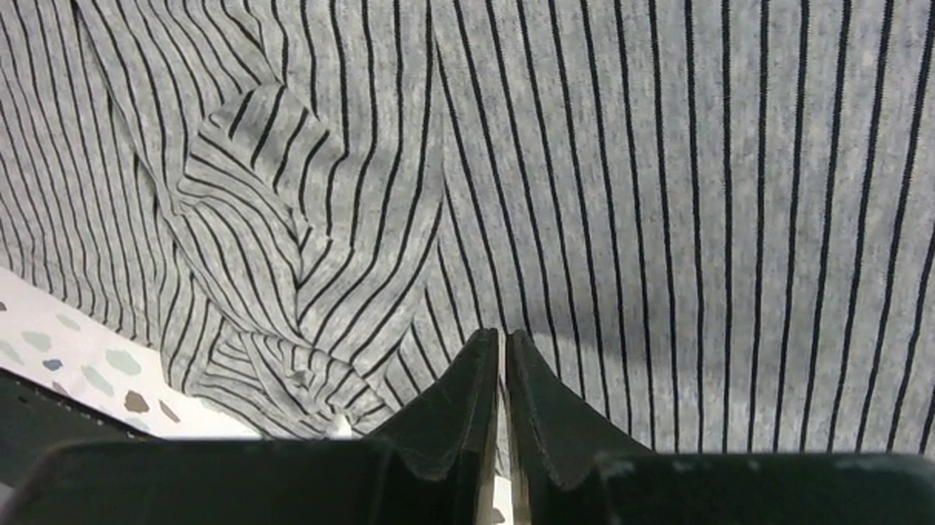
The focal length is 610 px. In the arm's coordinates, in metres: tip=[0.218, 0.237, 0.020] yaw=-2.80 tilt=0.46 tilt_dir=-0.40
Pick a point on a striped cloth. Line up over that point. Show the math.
Striped cloth: pixel (327, 131)
Spot straight below the gripper: (517, 309)
Offset right in the image ≈ -0.051 m
Offset up in the image ≈ 0.042 m
Image right, in the arm's axes = (cos(yaw), sin(yaw)) = (cos(-2.80), sin(-2.80)) = (-0.942, -0.335)
Image up, in the arm's axes = (-sin(yaw), cos(yaw)) = (0.335, -0.942)
Move = offset right × image right + offset up × image up = -0.051 × (-0.942, -0.335) + 0.042 × (0.335, -0.942) = (0.062, -0.022) m
New position = tip + move = (0.218, 0.237) + (0.062, -0.022) = (0.280, 0.215) m
Length of the move = √(0.062² + (-0.022)²) = 0.066 m
Lined up before the move (within 0.02 m)? 0.066 ≥ 0.02, so no
